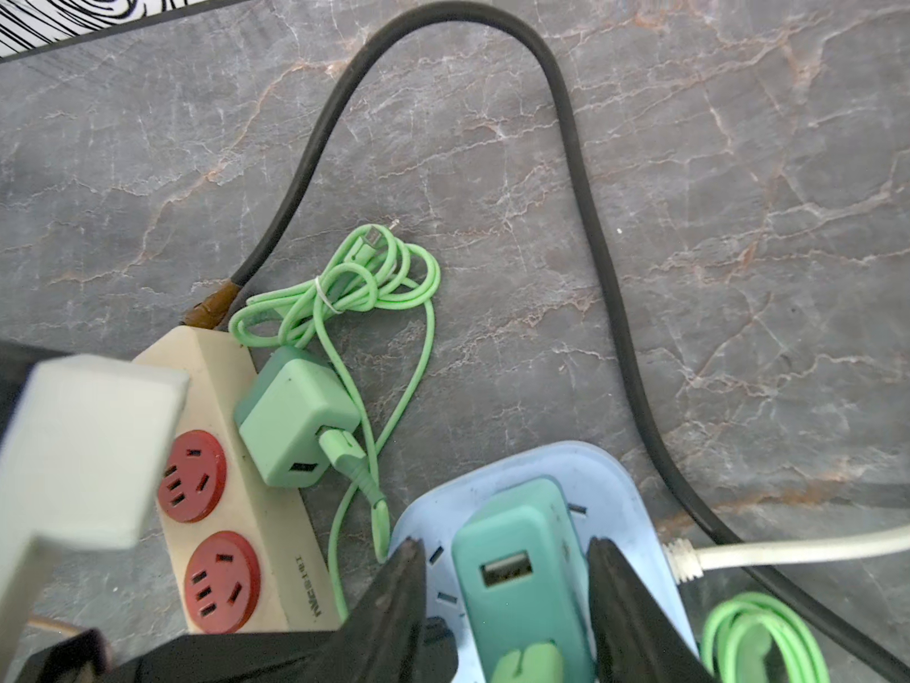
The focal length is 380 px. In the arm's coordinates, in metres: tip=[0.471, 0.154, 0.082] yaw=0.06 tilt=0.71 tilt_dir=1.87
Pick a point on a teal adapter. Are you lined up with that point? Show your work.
Teal adapter: pixel (521, 533)
Where the gripper would land, going straight down: (507, 558)
Offset right in the image ≈ 0.004 m
Offset up in the image ≈ 0.007 m
Image right, in the arm's axes = (cos(yaw), sin(yaw)) = (cos(0.06), sin(0.06)) = (0.998, 0.060)
Image up, in the arm's axes = (-sin(yaw), cos(yaw)) = (-0.060, 0.998)
Move = offset right × image right + offset up × image up = 0.004 × (0.998, 0.060) + 0.007 × (-0.060, 0.998) = (0.004, 0.007) m
Target = tip + move = (0.471, 0.154) + (0.004, 0.007) = (0.475, 0.161) m
Distance to move = √(0.004² + 0.007²) = 0.008 m
Lined up (within 0.02 m)? 0.008 < 0.02, so yes
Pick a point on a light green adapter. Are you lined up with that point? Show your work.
Light green adapter: pixel (294, 413)
Where the gripper would land, going straight down: (507, 558)
Offset right in the image ≈ -0.098 m
Offset up in the image ≈ 0.035 m
Image right, in the arm's axes = (cos(yaw), sin(yaw)) = (cos(0.06), sin(0.06)) = (0.998, 0.060)
Image up, in the arm's axes = (-sin(yaw), cos(yaw)) = (-0.060, 0.998)
Move = offset right × image right + offset up × image up = -0.098 × (0.998, 0.060) + 0.035 × (-0.060, 0.998) = (-0.100, 0.029) m
Target = tip + move = (0.471, 0.154) + (-0.100, 0.029) = (0.371, 0.183) m
Distance to move = √((-0.100)² + 0.029²) = 0.104 m
Lined up (within 0.02 m)? 0.104 ≥ 0.02, so no
